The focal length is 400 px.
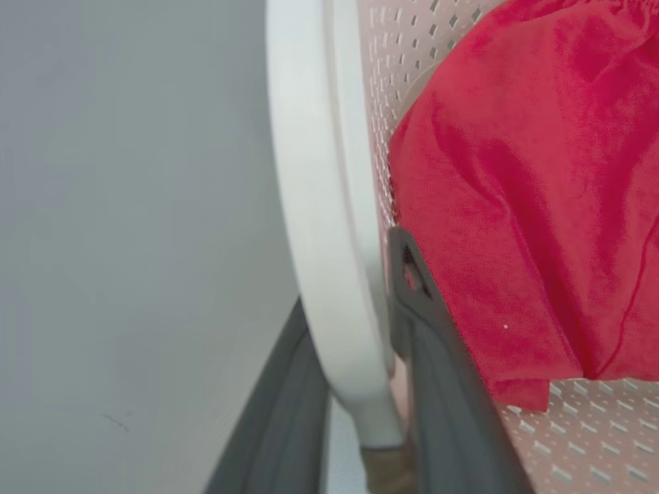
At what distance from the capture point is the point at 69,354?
233mm

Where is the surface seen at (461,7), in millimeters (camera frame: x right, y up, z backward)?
(54, 98, -152)

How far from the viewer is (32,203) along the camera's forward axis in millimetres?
238

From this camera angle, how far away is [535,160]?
0.475ft

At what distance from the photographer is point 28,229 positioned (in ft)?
0.780

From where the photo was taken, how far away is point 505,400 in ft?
0.525

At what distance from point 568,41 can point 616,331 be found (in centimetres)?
11.2

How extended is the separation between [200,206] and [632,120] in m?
0.209

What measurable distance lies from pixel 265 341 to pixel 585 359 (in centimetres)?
15.3

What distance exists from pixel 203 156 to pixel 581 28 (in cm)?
19.3

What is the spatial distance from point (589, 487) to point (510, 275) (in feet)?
0.245

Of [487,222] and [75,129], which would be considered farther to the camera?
[75,129]

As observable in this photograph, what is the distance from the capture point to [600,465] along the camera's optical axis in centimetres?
12.4

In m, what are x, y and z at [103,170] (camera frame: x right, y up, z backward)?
(-0.131, 0.044, -0.235)

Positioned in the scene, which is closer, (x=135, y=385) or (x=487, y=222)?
(x=487, y=222)

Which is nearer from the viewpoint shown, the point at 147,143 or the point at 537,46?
the point at 537,46

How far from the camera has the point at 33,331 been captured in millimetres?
235

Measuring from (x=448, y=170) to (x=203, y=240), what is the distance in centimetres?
14.0

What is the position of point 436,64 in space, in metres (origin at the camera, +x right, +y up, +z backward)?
(0.048, 0.082, -0.170)

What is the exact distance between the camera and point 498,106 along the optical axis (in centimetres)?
14.7

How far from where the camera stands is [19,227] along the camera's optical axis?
0.238m
